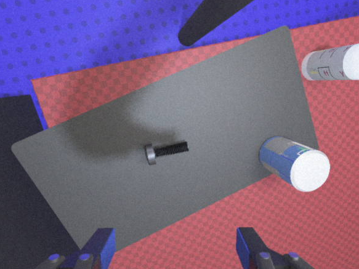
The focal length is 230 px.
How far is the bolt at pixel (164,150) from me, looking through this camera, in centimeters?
approx. 40.9cm
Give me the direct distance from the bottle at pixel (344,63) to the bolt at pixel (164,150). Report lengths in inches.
approx. 12.7in
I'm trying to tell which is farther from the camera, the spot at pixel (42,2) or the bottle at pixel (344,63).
the spot at pixel (42,2)
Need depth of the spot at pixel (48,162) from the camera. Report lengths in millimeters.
approx. 404mm
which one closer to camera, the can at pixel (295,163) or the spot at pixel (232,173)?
the can at pixel (295,163)
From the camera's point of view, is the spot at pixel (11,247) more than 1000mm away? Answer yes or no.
no
